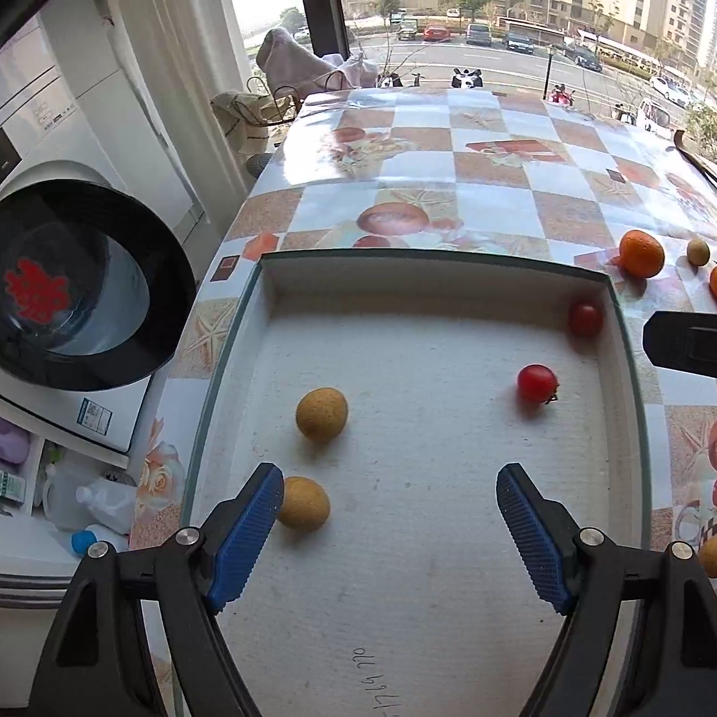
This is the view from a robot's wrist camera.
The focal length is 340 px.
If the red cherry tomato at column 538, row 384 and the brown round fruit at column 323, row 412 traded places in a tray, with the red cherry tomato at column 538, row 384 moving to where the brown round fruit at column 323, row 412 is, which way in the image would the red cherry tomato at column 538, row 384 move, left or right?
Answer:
left
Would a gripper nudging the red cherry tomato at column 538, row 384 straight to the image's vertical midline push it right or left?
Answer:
left
